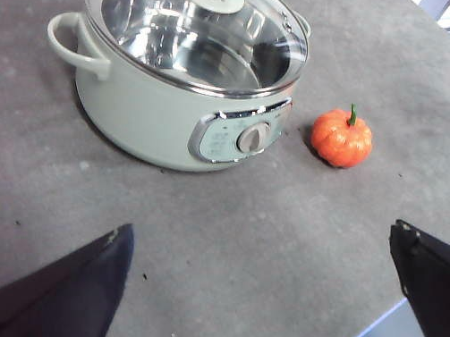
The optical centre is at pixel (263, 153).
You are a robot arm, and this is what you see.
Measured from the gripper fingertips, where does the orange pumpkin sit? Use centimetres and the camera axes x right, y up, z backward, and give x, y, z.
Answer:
(10.2, 4.6, -39.6)
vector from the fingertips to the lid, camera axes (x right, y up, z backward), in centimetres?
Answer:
(-4.7, 16.8, -26.0)
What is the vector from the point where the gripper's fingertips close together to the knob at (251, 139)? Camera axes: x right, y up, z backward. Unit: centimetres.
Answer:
(-1.2, 4.1, -28.5)
